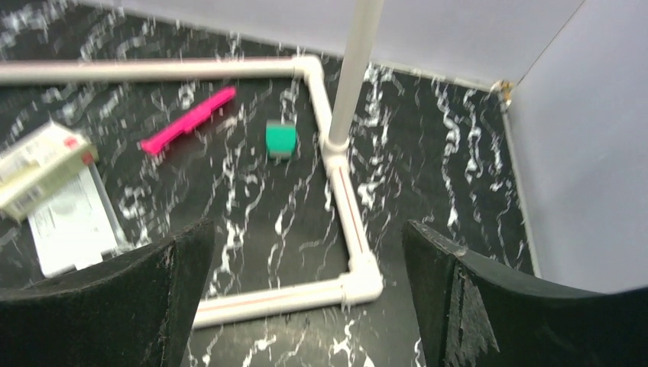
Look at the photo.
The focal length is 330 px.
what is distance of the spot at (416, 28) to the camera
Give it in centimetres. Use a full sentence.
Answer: From the lens, the spot at (416, 28) is about 59 cm away.
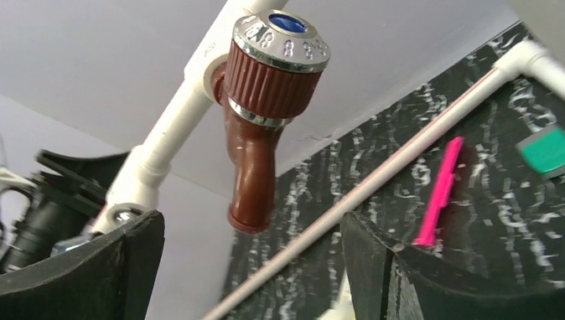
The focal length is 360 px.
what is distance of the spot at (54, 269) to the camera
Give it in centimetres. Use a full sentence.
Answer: From the lens, the spot at (54, 269) is about 8 cm away.
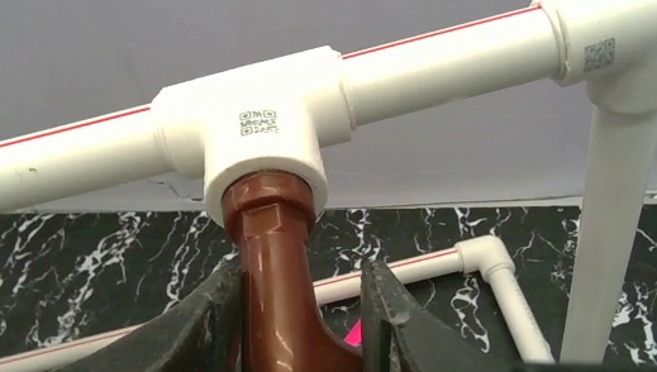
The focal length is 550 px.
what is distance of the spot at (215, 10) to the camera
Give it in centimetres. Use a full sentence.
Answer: From the lens, the spot at (215, 10) is about 56 cm away.
